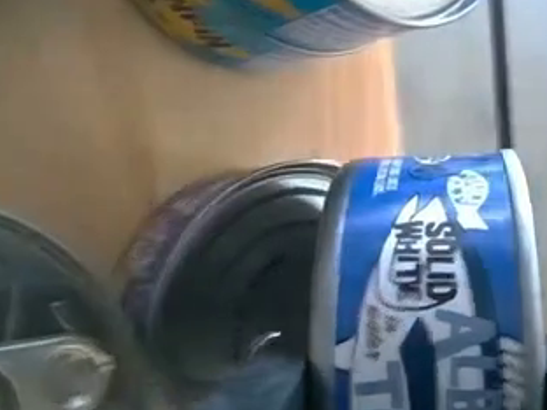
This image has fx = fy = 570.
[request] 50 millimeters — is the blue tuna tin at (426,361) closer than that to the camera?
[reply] Nope
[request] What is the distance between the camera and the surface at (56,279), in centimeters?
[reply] 11.4 centimeters
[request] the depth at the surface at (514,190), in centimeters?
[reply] 8.2 centimeters
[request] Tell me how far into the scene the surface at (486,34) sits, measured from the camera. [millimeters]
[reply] 1623 millimeters
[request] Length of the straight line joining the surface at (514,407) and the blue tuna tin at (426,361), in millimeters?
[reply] 13 millimeters
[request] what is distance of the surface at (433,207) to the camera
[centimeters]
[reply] 8.2 centimeters
